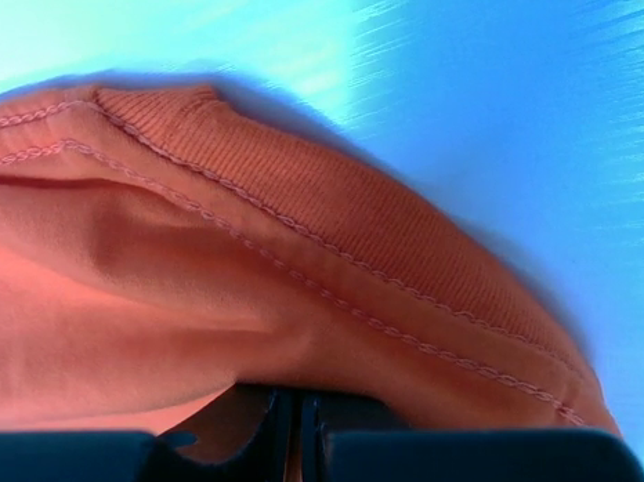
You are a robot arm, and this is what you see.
- point [55, 308]/the t-shirt at [297, 243] farther from lens: Point [55, 308]
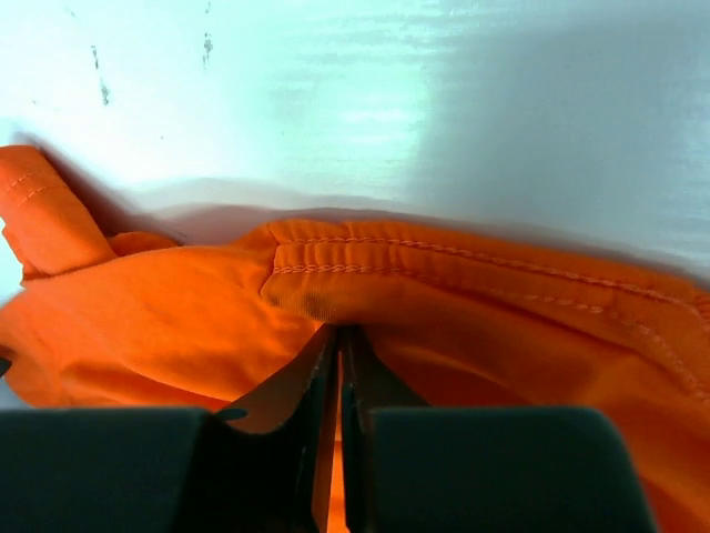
- point [507, 86]/the stitched hem at [444, 261] farther from lens: The stitched hem at [444, 261]
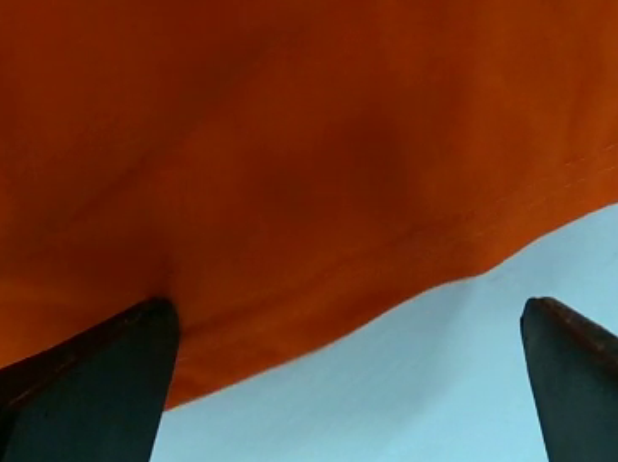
- point [461, 351]/point [34, 130] farther from lens: Point [461, 351]
